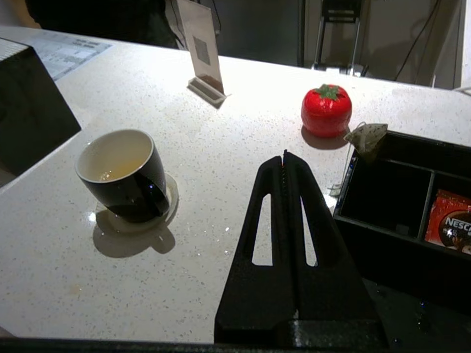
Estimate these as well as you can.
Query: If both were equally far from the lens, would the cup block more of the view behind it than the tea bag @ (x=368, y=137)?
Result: yes
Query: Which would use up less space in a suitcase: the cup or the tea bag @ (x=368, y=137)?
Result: the tea bag
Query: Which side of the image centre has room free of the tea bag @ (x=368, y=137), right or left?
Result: left
